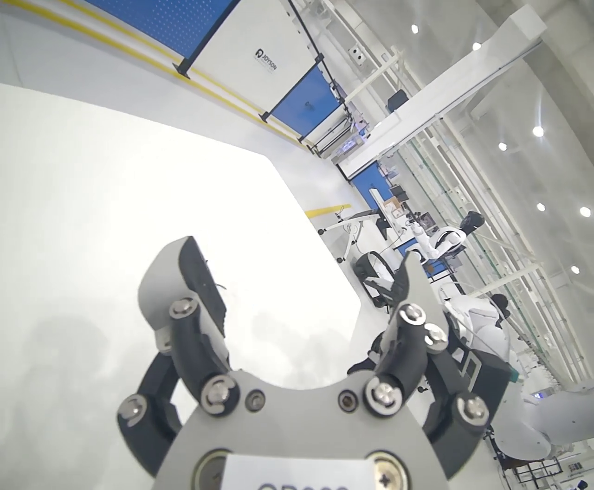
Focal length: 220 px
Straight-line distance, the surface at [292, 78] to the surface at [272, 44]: 0.6 m.
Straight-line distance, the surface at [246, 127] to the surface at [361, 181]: 3.8 m.
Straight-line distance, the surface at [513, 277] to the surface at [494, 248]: 0.7 m.
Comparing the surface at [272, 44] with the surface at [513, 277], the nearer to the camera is the surface at [272, 44].
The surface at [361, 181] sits 5.7 m from the camera.
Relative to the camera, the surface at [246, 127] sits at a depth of 2.6 m.
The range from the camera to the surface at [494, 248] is 4.9 m.
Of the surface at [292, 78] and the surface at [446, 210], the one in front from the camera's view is the surface at [292, 78].
